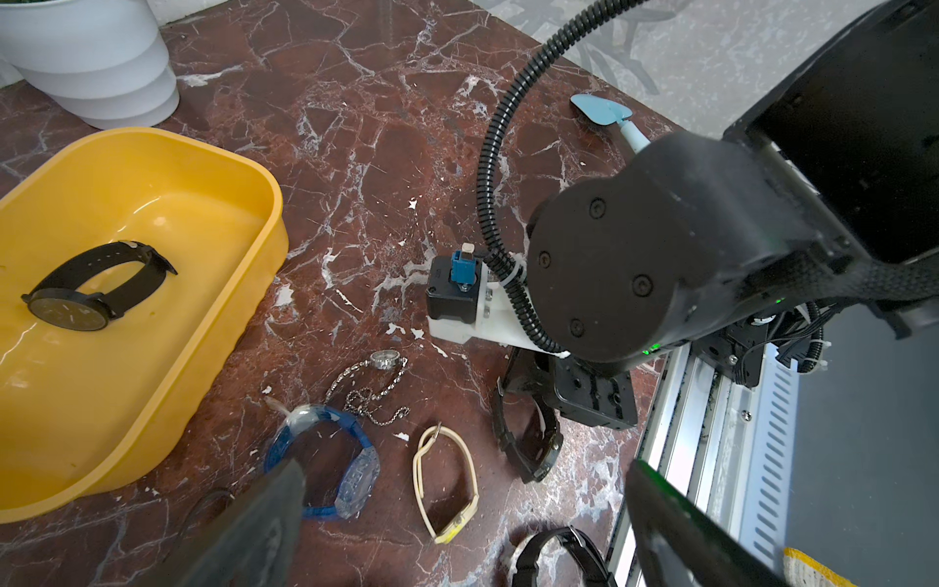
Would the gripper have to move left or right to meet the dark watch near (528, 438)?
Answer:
Right
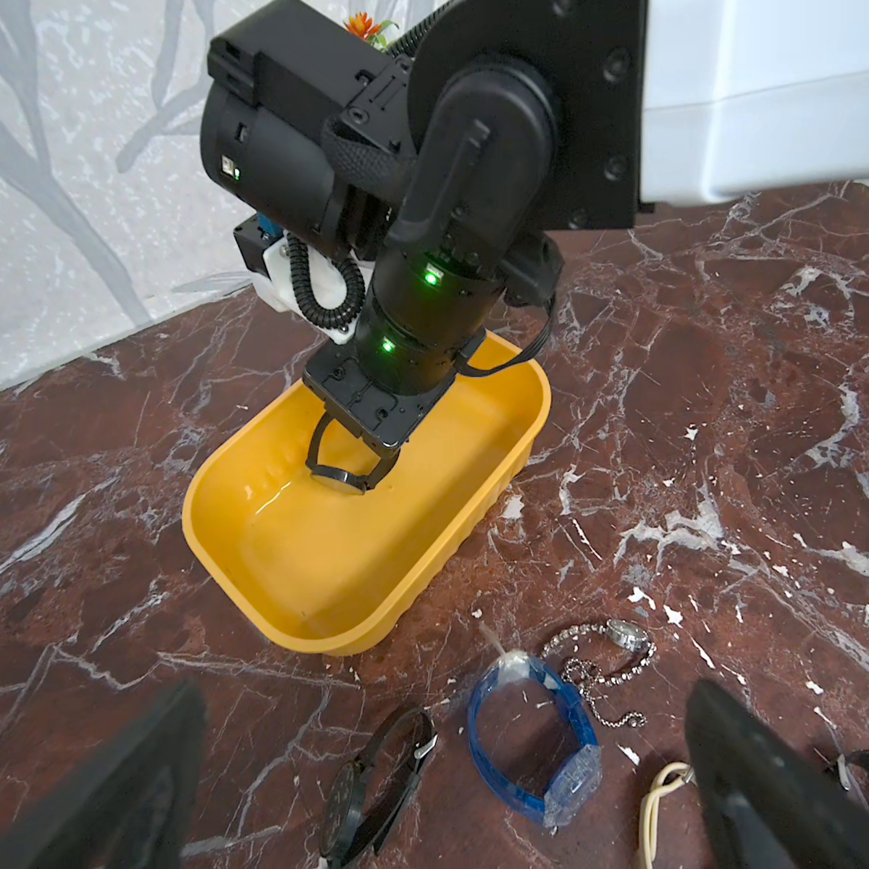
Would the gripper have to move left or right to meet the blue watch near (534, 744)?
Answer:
Right
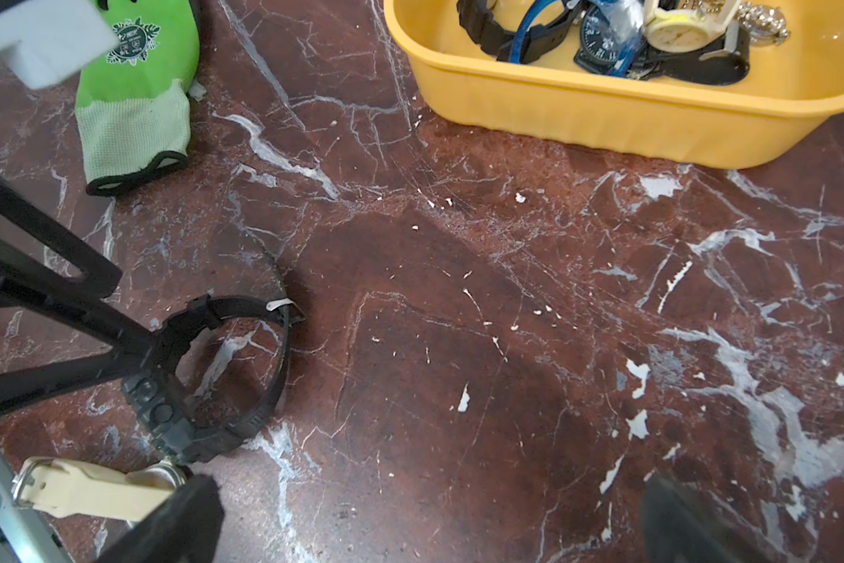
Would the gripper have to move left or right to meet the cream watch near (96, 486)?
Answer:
Left
